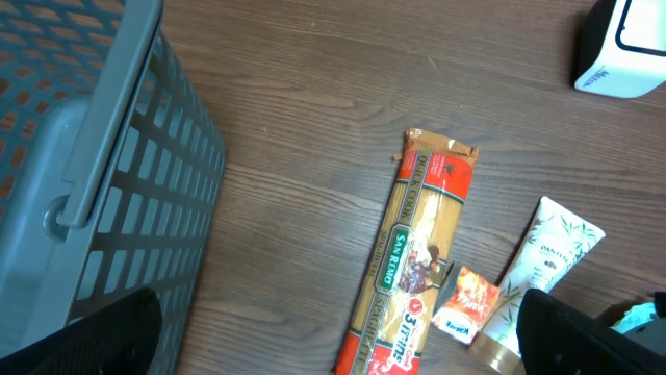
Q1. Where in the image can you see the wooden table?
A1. 311,84

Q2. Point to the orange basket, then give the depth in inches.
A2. I can't see the orange basket here.

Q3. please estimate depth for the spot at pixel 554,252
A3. Around 15.0 inches

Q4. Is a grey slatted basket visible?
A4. Yes

